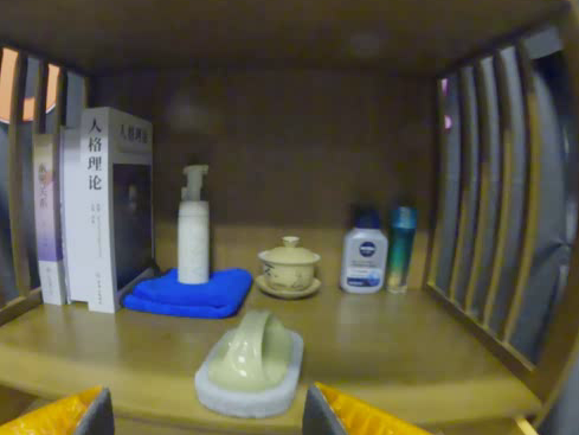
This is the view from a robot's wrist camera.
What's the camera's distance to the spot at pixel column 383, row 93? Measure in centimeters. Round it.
54 cm
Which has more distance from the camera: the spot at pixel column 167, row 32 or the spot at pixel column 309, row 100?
the spot at pixel column 309, row 100
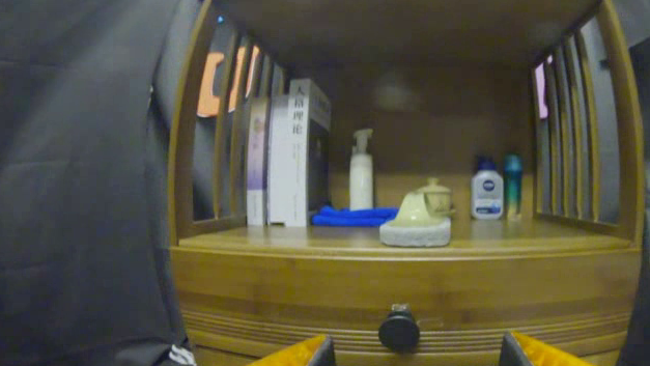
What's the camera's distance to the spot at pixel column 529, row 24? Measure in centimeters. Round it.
39 cm
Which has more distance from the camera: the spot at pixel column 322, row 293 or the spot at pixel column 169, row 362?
the spot at pixel column 169, row 362
